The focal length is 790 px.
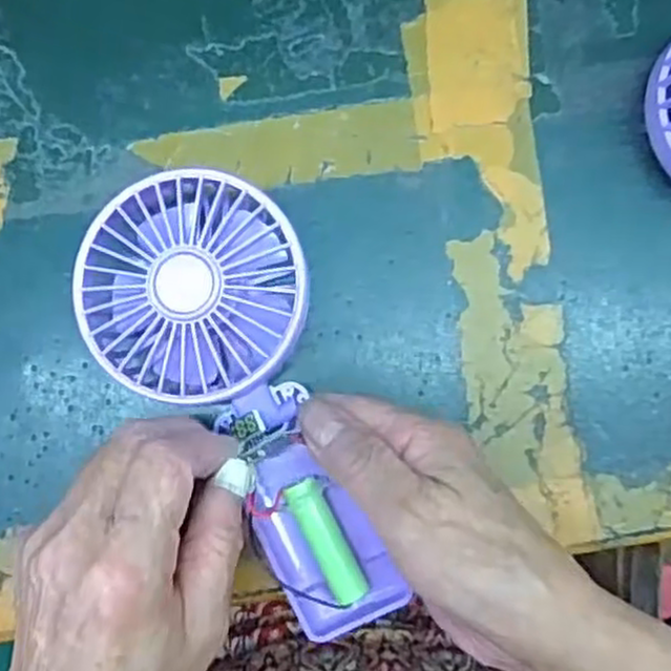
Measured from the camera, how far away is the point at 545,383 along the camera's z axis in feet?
1.097

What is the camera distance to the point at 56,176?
1.088 ft

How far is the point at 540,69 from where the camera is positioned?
0.345m

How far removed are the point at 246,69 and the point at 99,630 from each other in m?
0.232

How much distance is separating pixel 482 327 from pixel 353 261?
0.061m

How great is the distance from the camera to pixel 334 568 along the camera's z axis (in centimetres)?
29.9

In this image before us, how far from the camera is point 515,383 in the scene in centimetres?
33.4

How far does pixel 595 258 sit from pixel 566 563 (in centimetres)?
13.7

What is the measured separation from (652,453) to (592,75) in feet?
0.538

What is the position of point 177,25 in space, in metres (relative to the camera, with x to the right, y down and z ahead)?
(-0.069, -0.135, 0.339)

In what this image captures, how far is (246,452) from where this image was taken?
0.941ft

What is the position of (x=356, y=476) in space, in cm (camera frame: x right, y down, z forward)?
(0.7, 4.8, 27.1)

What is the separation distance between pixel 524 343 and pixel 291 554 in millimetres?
130

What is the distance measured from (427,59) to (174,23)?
4.39 inches

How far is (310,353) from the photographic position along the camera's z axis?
1.085 feet

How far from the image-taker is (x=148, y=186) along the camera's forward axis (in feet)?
0.957

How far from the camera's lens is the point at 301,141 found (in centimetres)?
33.7

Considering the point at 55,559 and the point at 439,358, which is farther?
the point at 439,358

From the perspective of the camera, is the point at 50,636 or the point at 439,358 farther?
the point at 439,358

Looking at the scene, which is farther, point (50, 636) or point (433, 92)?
point (433, 92)

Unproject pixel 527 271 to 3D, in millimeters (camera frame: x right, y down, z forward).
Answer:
(81, -27, 338)
